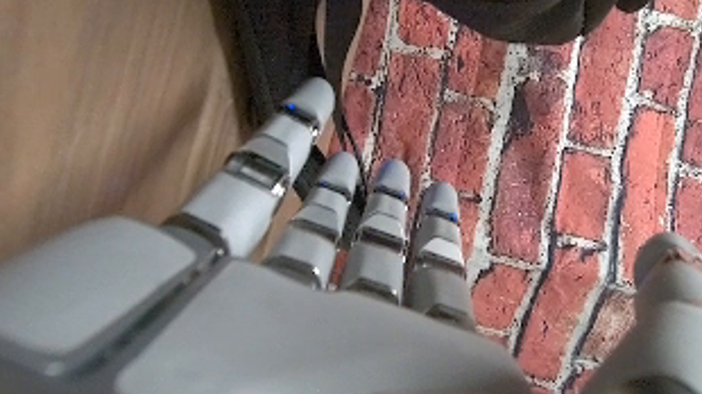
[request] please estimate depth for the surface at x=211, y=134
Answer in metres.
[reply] 0.229 metres
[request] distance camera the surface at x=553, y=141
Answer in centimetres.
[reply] 50.5 centimetres
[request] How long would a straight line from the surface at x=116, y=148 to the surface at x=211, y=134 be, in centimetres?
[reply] 6.6 centimetres
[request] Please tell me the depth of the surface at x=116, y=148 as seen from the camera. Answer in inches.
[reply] 6.5 inches
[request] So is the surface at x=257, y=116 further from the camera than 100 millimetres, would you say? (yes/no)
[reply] yes
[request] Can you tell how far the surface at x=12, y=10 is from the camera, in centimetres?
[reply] 11.2 centimetres
